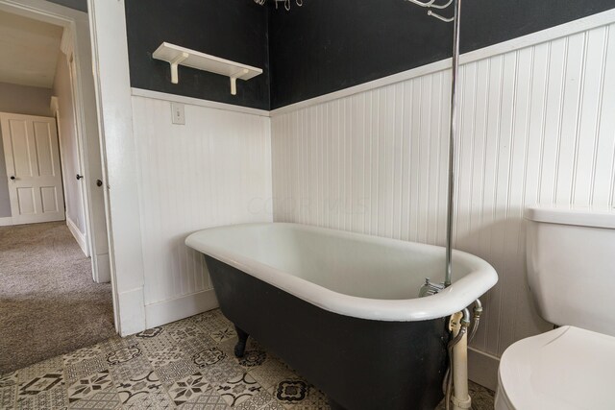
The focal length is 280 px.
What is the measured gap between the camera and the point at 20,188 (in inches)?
191

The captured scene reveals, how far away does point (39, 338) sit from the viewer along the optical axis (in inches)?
61.6

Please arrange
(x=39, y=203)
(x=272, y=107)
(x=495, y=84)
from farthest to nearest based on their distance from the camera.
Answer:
1. (x=39, y=203)
2. (x=272, y=107)
3. (x=495, y=84)

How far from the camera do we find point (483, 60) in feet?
3.72

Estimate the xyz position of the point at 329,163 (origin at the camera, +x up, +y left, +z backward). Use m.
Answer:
(0.26, -0.14, -1.78)

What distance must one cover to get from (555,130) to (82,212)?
159 inches

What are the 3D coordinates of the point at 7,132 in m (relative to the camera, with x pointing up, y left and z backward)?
(1.19, 4.94, -4.67)

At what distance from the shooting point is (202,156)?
1851 mm

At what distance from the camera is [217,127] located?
1.91 meters

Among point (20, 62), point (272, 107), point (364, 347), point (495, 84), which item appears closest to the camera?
point (364, 347)

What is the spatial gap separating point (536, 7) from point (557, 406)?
1.23 meters

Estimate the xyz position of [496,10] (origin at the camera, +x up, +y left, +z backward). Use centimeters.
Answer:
(75, -73, -109)

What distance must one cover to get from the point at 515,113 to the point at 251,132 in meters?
1.58

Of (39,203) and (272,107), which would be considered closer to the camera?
(272,107)

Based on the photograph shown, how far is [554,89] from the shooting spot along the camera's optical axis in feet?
3.23

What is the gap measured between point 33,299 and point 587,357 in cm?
299

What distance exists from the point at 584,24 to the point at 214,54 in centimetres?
182

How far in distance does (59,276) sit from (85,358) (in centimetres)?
158

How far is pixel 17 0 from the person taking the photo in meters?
1.77

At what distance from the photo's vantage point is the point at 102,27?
57.2 inches

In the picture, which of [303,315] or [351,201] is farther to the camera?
[351,201]

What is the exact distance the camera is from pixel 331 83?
173 cm

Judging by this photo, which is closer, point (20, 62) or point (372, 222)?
point (372, 222)
